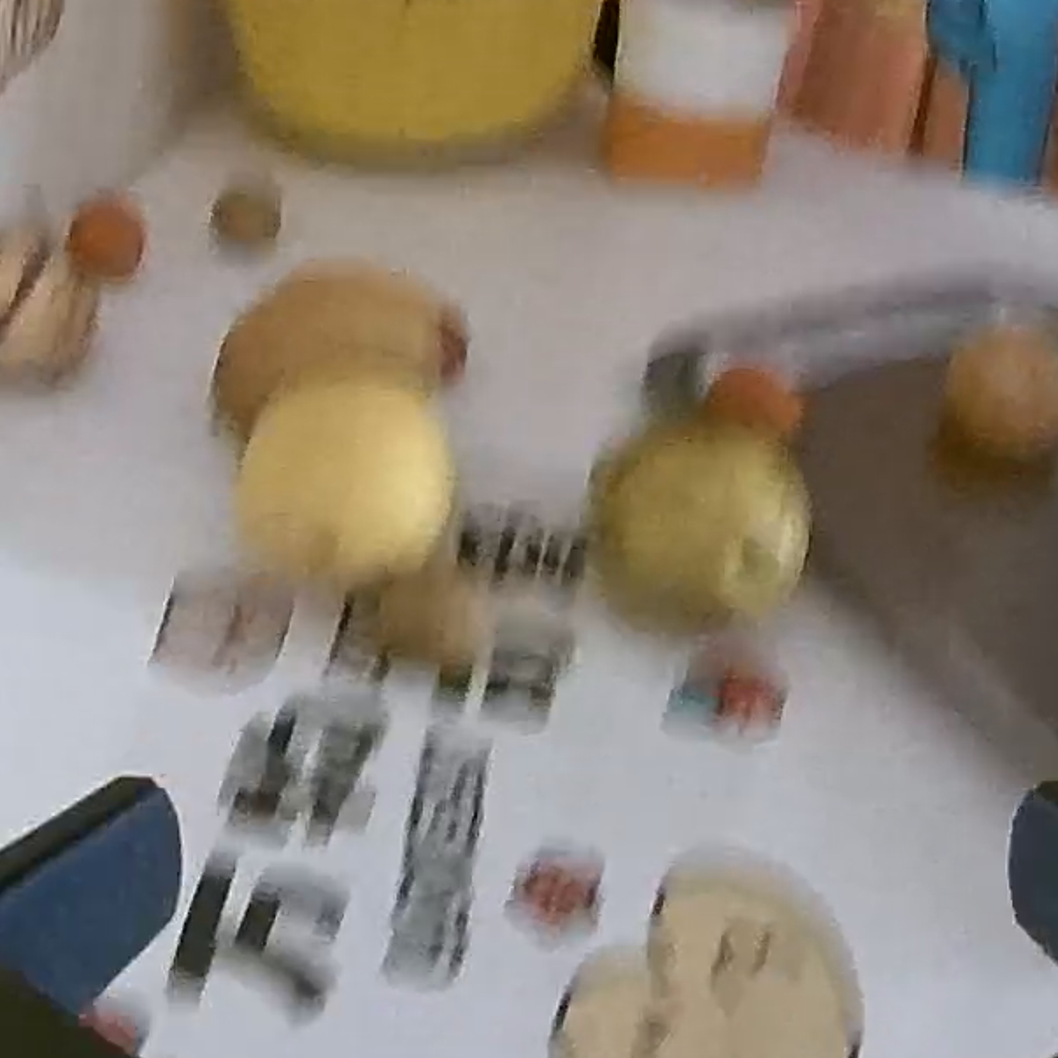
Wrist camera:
How wide do my fingers need to spread to hold the large yellow fruit at (344, 488)?
5.3 cm

Could you check which is nearer to the camera, the yellow bowl or the large yellow fruit at (344, 488)?
the large yellow fruit

Where along the depth axis is the small round brown fruit at (1007, 378), counting from the camera?
42.0 cm

